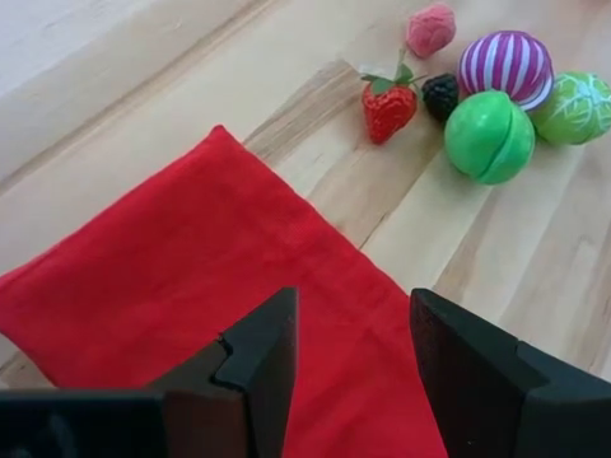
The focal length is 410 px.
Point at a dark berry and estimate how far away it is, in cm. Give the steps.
Location: (442, 92)
Opposite edges: (424, 105), (459, 93)
Apparent size = sqrt((459 - 424)**2 + (105 - 93)**2) = 37 px
Physical size ~ 2.4 cm
Depth = focal length * physical size / apparent size = 410 * 2.4 / 37 = 26.6 cm
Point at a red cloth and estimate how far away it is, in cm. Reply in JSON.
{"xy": [187, 280], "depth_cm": 18.8}
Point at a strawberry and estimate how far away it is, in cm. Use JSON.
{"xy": [388, 108], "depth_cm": 24.3}
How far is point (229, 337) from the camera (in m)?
0.08
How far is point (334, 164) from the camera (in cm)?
24.5
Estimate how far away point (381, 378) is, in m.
0.21
